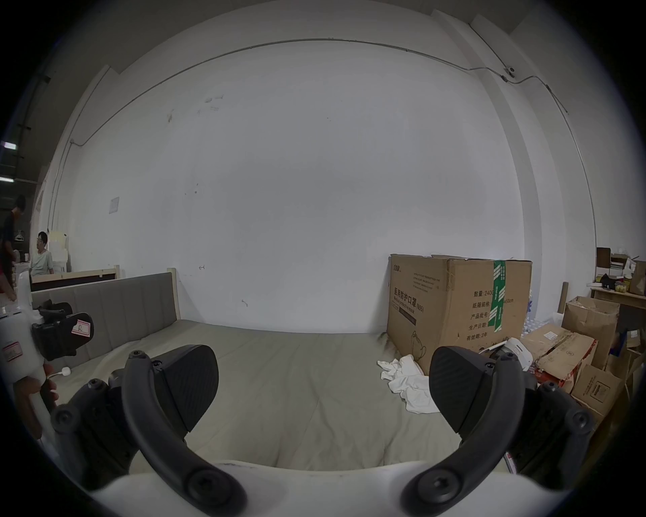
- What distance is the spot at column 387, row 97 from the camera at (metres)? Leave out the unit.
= 1.087
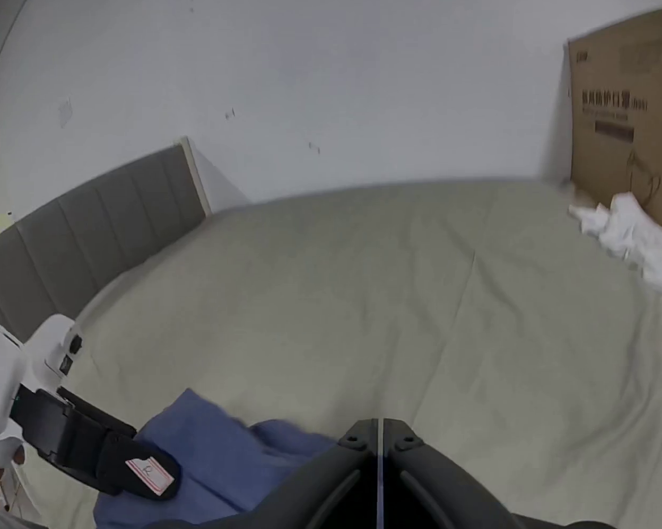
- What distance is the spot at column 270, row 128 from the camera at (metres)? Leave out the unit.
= 1.117
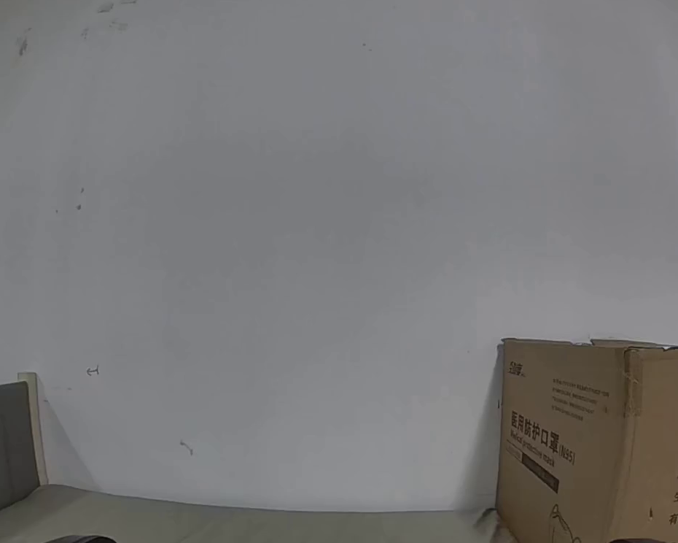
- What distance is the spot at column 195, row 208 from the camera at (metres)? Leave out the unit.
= 1.222
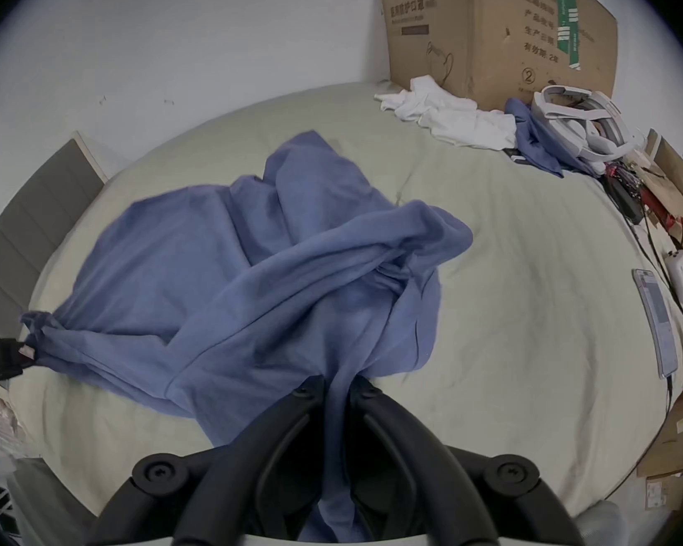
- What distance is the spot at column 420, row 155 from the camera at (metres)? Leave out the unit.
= 0.303
